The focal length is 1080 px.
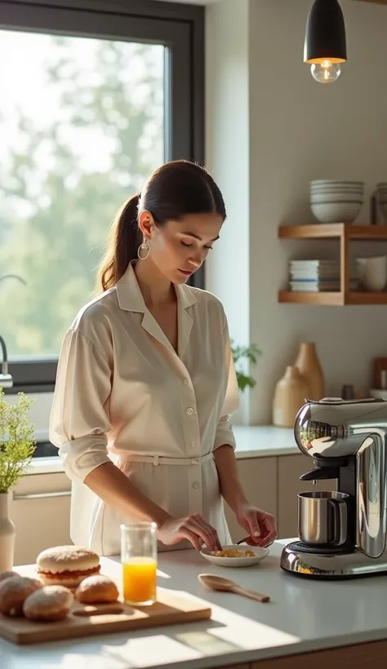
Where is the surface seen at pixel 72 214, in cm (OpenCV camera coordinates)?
(-44, -43, 391)

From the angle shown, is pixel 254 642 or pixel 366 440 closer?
pixel 254 642

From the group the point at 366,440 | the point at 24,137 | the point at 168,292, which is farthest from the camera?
the point at 24,137

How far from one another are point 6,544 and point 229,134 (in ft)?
7.44

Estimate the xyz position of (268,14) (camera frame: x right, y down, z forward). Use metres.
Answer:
(0.27, -1.15, 3.88)

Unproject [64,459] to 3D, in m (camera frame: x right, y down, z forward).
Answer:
(-0.27, 0.26, 2.22)

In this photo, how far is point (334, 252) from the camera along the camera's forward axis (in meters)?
4.10

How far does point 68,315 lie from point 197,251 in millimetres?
1689

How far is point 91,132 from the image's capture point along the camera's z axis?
3.92 metres

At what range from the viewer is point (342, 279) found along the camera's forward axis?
3.75m

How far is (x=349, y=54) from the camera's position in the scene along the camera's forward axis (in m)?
4.05

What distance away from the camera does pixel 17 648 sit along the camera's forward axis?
1.59 metres

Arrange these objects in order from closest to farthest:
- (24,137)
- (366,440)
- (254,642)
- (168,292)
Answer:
(254,642), (366,440), (168,292), (24,137)

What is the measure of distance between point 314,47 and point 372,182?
203 centimetres

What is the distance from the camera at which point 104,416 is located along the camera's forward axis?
2.24 metres

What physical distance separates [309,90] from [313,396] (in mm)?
1129

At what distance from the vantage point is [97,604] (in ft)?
5.75

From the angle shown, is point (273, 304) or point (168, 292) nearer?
point (168, 292)

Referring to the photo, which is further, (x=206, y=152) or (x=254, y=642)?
(x=206, y=152)

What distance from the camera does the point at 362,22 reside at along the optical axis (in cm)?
408

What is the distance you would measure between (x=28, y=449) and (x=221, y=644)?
77 centimetres

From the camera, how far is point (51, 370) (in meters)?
3.88

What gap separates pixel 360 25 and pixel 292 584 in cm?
272
